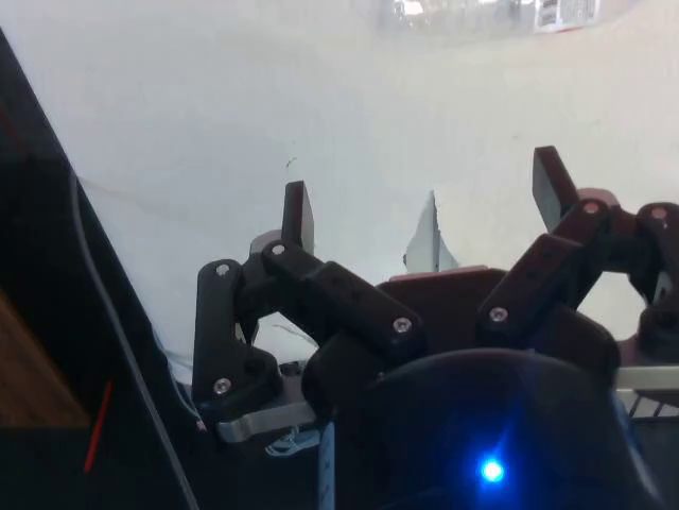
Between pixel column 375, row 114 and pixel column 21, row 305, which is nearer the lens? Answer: pixel column 375, row 114
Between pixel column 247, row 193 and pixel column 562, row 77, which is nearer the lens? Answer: pixel column 562, row 77
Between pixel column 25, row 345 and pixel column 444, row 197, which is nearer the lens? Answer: pixel column 444, row 197
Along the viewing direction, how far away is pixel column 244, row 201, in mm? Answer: around 712mm
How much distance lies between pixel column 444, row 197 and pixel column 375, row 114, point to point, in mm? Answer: around 131mm
